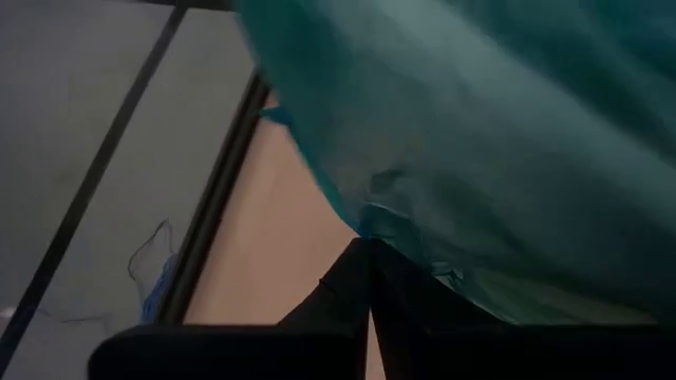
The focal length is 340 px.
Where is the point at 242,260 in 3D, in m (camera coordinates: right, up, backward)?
(-0.093, -0.064, -0.326)

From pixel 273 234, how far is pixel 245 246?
0.094 feet

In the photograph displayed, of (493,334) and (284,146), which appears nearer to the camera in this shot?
(493,334)

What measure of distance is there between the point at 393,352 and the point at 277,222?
270 mm

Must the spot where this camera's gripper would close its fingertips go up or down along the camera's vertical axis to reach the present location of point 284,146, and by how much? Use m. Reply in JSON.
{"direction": "up", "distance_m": 0.069}

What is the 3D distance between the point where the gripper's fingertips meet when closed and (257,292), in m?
0.231

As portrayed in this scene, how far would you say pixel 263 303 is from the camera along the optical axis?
0.307 metres

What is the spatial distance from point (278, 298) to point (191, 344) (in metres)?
0.287

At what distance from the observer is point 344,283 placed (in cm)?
7.3

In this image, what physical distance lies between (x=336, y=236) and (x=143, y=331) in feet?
0.957

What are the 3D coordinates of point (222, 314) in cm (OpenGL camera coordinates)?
(-10.7, -11.0, -30.9)

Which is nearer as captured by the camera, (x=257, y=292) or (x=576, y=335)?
(x=576, y=335)

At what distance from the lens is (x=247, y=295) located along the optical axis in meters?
0.312

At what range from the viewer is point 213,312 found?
31.0 centimetres

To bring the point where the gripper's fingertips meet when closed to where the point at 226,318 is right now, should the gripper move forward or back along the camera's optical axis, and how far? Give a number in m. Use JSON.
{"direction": "forward", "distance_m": 0.198}

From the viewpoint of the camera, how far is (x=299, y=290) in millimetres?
309

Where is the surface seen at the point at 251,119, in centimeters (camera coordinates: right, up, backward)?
(-9.8, 8.2, -38.0)

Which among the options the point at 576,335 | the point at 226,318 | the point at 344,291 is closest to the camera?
the point at 576,335

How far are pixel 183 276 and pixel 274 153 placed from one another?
15.1 centimetres

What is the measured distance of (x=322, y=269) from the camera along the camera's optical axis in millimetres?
314

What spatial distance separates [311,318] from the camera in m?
0.059

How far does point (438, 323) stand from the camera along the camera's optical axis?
5.7 centimetres

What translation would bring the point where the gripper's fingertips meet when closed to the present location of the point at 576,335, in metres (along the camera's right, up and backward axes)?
(0.015, 0.004, 0.074)

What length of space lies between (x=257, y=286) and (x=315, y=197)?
100 mm

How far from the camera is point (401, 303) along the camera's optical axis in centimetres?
6.7

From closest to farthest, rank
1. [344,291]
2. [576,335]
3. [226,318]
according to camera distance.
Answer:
[576,335], [344,291], [226,318]
